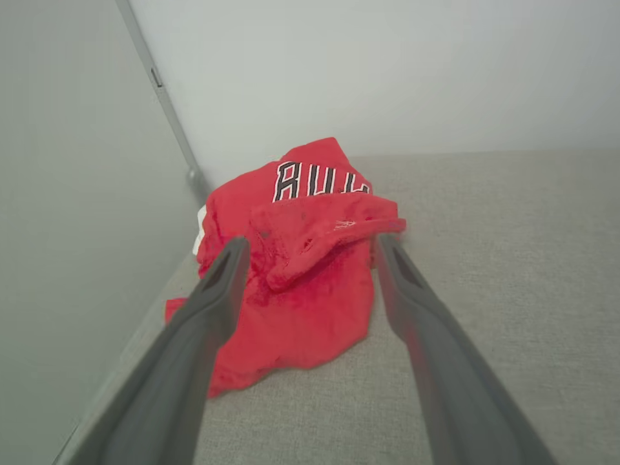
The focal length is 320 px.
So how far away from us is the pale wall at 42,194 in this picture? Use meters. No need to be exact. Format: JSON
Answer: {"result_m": 0.44}
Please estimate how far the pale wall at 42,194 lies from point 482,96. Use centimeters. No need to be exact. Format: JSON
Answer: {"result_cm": 69}
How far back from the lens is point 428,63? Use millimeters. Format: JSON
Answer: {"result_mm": 500}
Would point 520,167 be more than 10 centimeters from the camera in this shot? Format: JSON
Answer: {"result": true}
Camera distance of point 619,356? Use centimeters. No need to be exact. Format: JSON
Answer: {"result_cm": 18}
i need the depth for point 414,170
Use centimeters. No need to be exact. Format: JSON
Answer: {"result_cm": 39}
